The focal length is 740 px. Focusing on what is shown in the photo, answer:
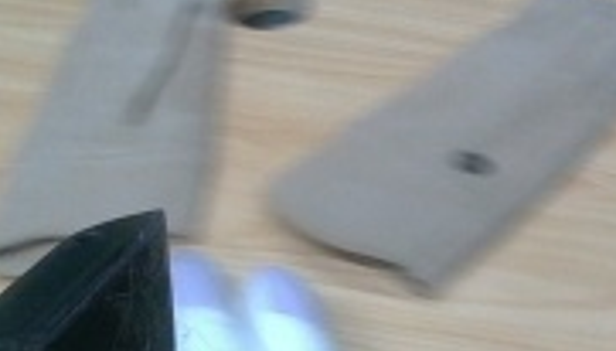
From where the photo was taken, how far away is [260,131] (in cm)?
36.0

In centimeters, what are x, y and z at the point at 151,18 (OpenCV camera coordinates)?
(-8.0, -8.1, 40.3)

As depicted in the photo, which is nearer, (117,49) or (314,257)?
(314,257)

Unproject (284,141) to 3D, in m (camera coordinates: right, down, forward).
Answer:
(-0.010, -0.016, 0.354)

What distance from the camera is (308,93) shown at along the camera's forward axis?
0.38 m

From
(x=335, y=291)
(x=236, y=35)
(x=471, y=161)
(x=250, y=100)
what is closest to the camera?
(x=335, y=291)

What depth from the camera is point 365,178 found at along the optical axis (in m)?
0.31

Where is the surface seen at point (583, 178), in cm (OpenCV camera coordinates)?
(12.5, 0.1, 32.4)

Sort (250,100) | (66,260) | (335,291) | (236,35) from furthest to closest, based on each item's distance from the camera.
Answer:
(236,35), (250,100), (335,291), (66,260)

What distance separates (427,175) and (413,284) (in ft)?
0.17

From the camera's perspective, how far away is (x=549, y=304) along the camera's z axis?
0.900 feet

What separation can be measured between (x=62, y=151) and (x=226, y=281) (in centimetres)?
11.7

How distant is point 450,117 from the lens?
1.105 feet

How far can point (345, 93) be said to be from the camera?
1.238 ft

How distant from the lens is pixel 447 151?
32.2 cm

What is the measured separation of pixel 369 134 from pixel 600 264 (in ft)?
0.38

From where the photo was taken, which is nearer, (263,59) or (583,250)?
(583,250)

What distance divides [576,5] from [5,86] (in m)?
0.31

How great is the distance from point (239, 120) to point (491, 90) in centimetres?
12.2

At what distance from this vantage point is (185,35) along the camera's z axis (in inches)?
15.73

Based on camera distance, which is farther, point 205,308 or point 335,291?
point 335,291

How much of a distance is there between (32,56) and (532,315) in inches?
11.63

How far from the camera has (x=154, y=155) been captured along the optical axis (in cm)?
34.2
